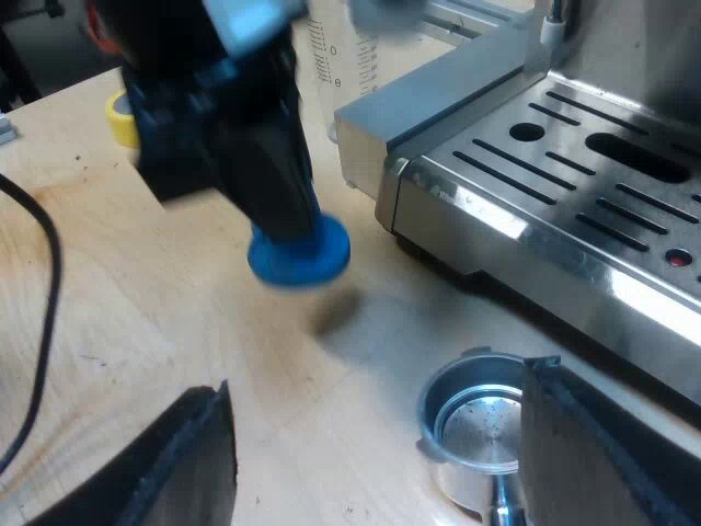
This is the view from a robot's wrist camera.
What's the camera depth reading for the espresso machine at pixel column 548, row 185? Round it. Tell me briefly.
Answer:
Its depth is about 34 centimeters.
What's the camera depth reading for the surface at column 364, row 311? Round it. Tell me briefly.
Answer:
Its depth is about 36 centimeters.
What's the camera depth reading for the blue tamper at pixel column 298, row 254? Round it. Tell me briefly.
Answer:
Its depth is about 31 centimeters.
